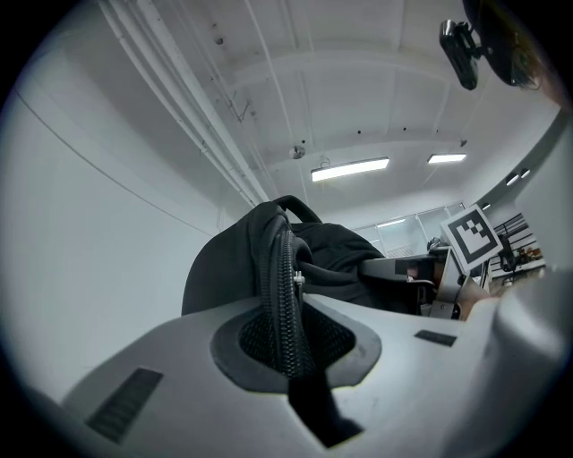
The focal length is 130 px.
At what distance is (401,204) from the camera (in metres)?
2.404

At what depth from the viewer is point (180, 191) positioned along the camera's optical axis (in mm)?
1078

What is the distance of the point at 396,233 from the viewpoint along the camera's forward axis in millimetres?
2306

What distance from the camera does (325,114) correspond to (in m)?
1.646

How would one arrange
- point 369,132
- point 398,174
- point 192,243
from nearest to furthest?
point 192,243, point 369,132, point 398,174

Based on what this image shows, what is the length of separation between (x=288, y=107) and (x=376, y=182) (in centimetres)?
233.4

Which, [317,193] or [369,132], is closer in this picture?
[369,132]

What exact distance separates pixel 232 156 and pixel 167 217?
2.641 ft

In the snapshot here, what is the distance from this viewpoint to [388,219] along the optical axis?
238.5 centimetres

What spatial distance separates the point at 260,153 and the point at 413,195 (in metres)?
3.383

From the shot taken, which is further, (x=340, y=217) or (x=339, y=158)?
(x=340, y=217)

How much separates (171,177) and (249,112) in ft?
4.675

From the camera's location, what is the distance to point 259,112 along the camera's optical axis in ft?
5.169

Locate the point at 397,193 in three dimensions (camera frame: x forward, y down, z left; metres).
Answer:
(2.483, -0.775, -2.418)

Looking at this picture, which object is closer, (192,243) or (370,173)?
(192,243)

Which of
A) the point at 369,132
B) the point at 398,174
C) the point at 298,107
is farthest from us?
the point at 398,174

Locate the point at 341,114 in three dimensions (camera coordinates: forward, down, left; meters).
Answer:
(1.656, -1.769, -0.829)

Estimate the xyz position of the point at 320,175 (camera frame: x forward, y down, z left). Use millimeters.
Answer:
(1723, -710, -441)

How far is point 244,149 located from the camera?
6.500 ft

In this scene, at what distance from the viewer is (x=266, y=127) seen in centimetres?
180.9

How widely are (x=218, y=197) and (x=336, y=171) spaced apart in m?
1.603

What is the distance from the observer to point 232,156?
1.180 metres

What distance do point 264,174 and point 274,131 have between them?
0.723 m
